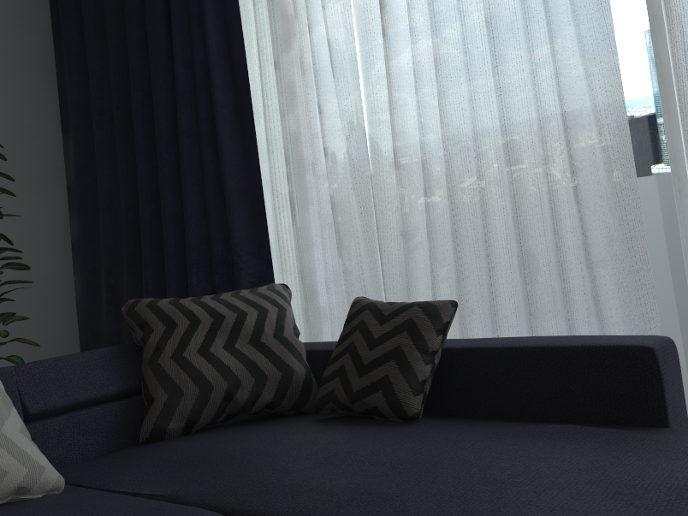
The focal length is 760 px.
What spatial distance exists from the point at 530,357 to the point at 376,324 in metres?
0.48

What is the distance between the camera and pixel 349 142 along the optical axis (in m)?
3.27

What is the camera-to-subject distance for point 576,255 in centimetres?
271

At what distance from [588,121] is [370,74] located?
98 centimetres

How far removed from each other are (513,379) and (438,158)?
1.17 m

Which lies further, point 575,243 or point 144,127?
point 144,127

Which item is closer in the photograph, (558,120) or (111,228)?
(558,120)

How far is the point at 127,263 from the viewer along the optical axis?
418cm

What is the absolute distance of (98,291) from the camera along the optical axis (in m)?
4.45

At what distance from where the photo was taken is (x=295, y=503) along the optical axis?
5.34 ft

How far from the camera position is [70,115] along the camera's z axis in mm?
4429

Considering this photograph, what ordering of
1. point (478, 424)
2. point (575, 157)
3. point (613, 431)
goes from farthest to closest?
point (575, 157), point (478, 424), point (613, 431)

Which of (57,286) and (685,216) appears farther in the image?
(57,286)

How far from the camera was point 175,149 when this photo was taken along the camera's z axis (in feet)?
12.9

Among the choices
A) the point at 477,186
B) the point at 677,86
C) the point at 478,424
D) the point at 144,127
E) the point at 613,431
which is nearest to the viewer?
the point at 613,431

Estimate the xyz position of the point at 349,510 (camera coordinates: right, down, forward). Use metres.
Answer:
(0.01, 0.50, 1.55)

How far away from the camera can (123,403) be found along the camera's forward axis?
2.40 meters

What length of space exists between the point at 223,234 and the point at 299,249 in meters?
0.50

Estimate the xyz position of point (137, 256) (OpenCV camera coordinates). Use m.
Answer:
(-1.13, -0.01, 4.18)

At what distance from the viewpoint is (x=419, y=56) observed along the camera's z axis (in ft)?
9.93

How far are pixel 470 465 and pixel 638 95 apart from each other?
5.15ft

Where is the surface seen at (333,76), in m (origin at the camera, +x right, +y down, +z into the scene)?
(-0.05, -0.80, 3.29)

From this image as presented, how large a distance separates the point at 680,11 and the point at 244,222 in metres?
2.12
